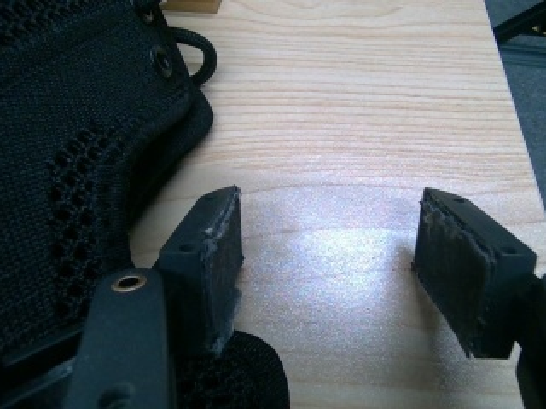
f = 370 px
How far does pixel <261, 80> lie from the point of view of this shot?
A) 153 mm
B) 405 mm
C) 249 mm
A)
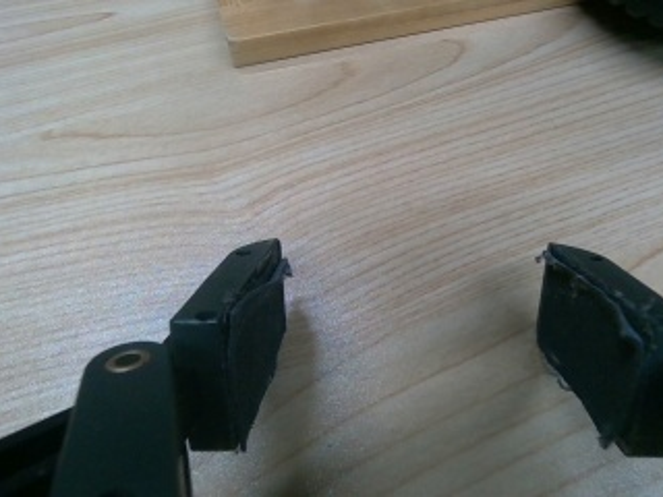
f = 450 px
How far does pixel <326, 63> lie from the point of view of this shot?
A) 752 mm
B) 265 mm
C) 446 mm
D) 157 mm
D)
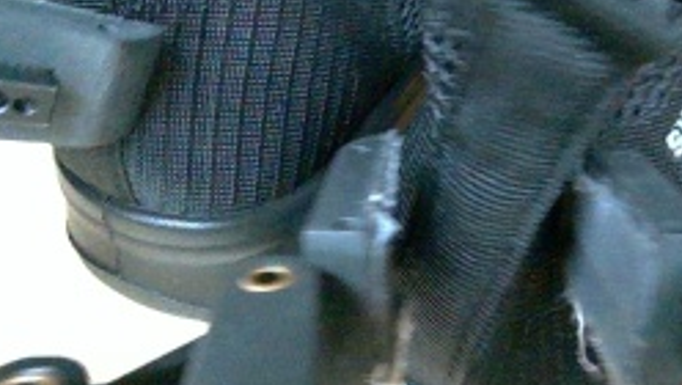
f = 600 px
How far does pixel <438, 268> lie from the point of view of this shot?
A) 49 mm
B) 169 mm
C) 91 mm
C)
